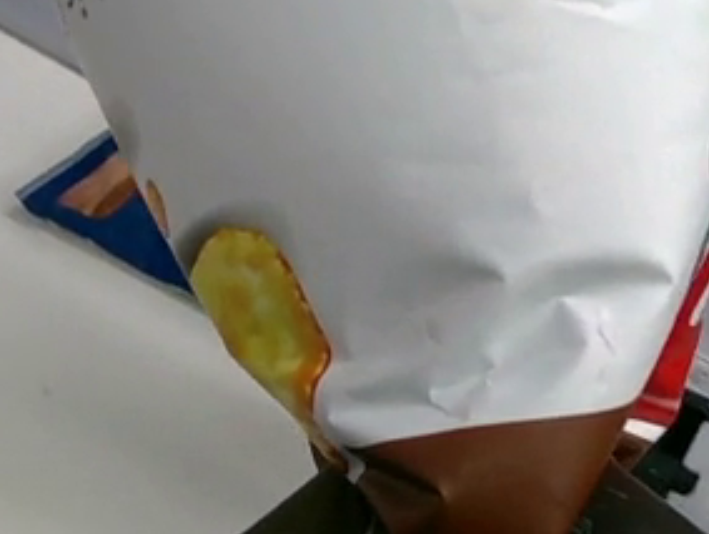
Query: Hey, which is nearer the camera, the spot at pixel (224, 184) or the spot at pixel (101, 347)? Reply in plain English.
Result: Looks like the spot at pixel (224, 184).
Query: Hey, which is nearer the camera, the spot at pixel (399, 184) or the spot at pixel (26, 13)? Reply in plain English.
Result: Looks like the spot at pixel (399, 184).
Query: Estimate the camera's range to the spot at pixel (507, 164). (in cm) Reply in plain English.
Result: Somewhere near 8.6 cm.
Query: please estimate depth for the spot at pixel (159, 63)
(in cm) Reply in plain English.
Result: 9.7 cm or so.
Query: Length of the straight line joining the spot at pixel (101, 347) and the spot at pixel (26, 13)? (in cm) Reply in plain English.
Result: Best guess: 33.6 cm.
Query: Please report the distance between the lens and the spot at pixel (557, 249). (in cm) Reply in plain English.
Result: Estimated at 8.6 cm.
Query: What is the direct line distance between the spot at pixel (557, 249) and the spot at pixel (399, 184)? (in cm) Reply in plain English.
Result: roughly 1.5 cm
